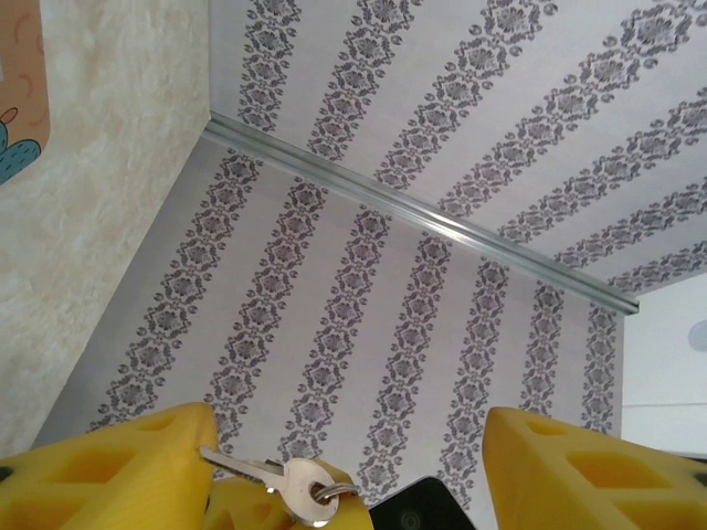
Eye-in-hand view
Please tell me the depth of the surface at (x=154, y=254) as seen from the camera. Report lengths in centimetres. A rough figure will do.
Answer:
Depth: 70 centimetres.
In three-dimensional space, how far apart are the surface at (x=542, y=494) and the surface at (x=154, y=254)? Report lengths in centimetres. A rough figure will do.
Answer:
Around 72 centimetres.
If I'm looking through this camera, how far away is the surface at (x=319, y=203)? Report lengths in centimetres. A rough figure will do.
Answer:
The camera is 82 centimetres from the surface at (x=319, y=203).
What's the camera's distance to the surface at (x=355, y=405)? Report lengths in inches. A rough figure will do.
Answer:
It's roughly 29 inches from the lens.
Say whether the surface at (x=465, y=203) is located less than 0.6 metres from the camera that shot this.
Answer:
No.
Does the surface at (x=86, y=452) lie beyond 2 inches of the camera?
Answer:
Yes.
